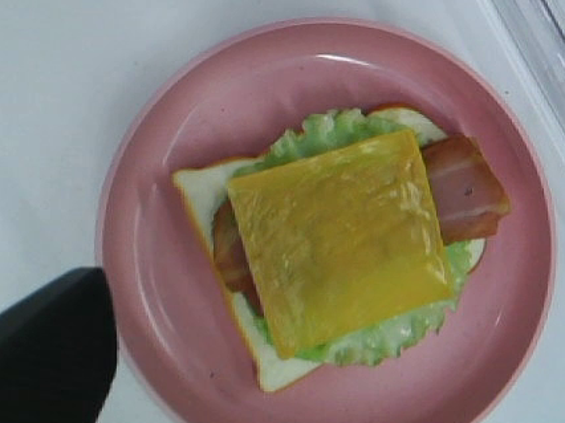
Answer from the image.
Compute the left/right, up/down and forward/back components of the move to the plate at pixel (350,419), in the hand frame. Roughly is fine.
0 inches left, 6 inches down and 5 inches forward
